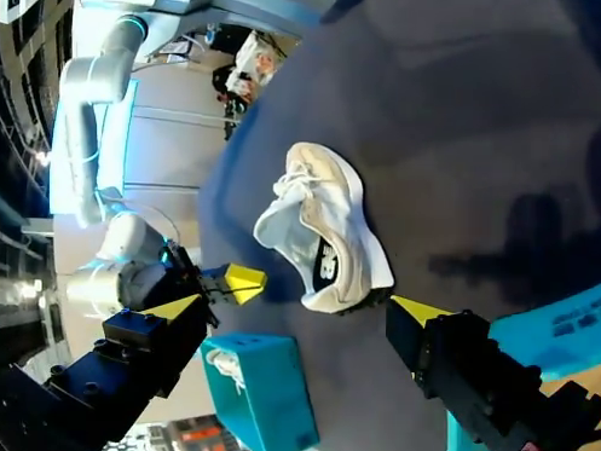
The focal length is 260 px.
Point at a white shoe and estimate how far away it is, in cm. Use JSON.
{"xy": [313, 223], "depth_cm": 31.6}
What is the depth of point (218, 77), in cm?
256.8
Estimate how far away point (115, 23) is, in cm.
44.9
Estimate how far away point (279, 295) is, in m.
0.561
